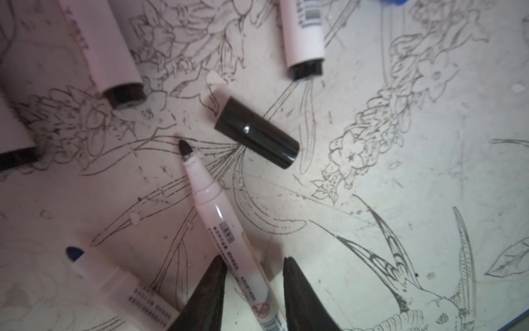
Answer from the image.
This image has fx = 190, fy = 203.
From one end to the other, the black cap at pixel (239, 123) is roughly 1.3 inches.
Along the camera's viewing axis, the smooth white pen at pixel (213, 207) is 3.0 inches out.
